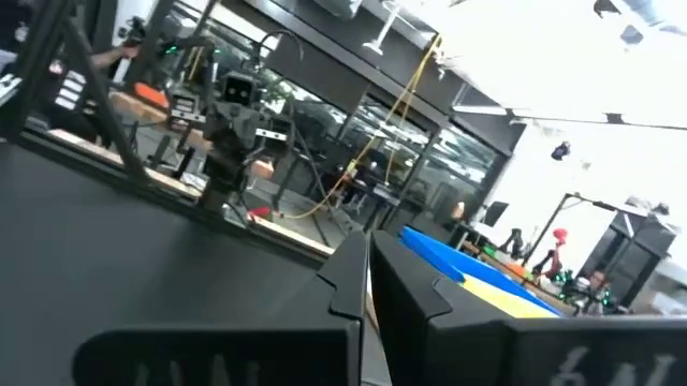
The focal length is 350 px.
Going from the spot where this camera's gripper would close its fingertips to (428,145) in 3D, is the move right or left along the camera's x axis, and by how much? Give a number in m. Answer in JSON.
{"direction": "right", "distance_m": 1.017}

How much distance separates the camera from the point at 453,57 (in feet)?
13.555

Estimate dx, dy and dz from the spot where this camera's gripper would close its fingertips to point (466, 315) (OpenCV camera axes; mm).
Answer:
(11, 2, -49)

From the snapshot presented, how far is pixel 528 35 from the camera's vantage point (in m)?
3.284

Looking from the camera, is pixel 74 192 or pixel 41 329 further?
pixel 74 192

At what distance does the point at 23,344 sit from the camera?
228mm

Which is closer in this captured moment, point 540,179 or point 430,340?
point 430,340

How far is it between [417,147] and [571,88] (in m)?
1.665

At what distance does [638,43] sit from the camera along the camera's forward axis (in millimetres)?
2716

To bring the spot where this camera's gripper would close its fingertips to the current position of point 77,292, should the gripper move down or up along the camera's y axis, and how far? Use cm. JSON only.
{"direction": "down", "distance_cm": 6.6}

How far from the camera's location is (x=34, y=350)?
0.228m

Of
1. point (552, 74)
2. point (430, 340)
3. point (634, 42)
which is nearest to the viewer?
point (430, 340)

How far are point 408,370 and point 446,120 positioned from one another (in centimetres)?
439.3

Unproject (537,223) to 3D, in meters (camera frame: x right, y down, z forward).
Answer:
(2.208, 0.343, 3.949)

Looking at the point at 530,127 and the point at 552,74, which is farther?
the point at 530,127

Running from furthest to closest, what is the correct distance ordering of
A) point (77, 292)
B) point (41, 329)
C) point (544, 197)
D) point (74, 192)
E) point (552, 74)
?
point (544, 197) > point (552, 74) > point (74, 192) > point (77, 292) > point (41, 329)

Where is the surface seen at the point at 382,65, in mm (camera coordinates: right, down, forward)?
(456, -1416, 3905)

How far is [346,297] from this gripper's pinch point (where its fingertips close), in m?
0.044

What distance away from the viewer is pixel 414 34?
3.972 metres

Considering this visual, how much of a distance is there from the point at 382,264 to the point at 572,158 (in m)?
4.835

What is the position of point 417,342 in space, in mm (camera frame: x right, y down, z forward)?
(14, 28, 65)

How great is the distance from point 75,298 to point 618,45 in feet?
12.359

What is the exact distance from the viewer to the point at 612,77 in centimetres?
315.7

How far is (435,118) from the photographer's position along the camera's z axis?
4.149m

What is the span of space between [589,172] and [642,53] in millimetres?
1621

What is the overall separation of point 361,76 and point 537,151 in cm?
232.9

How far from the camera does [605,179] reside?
13.030 ft
